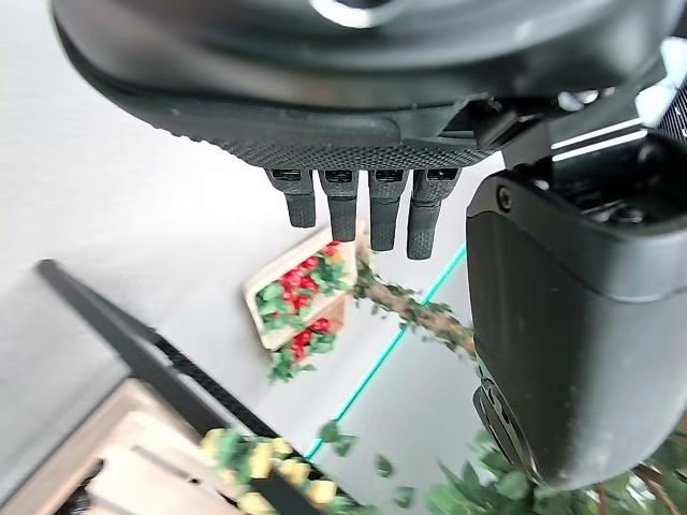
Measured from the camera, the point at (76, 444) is 360 millimetres away.
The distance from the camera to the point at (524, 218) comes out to 62 millimetres.
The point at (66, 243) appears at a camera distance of 567 millimetres.
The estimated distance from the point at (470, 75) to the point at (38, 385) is 893 millimetres.
